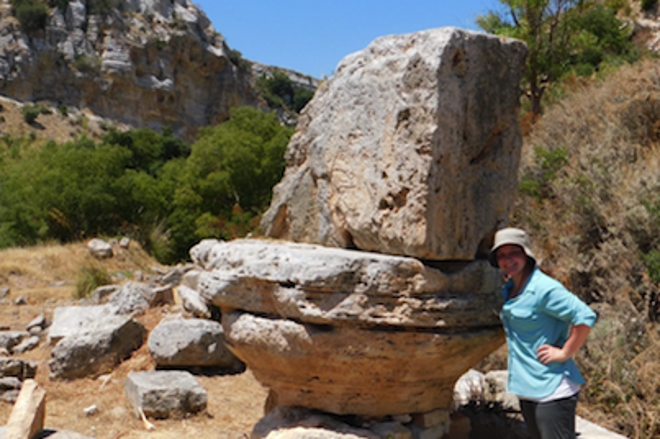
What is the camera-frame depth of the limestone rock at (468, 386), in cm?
497.3
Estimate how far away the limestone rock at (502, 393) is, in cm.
498.0
